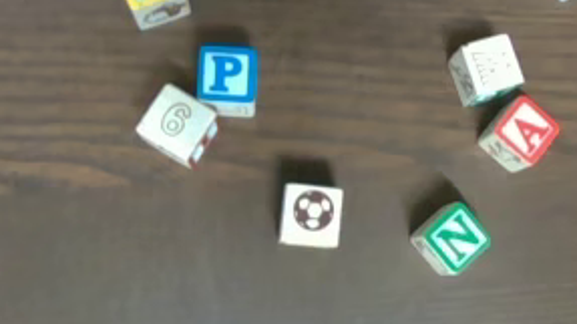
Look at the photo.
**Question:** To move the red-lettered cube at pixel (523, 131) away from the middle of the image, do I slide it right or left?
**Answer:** right

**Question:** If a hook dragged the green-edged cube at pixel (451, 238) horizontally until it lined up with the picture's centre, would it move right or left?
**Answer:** left

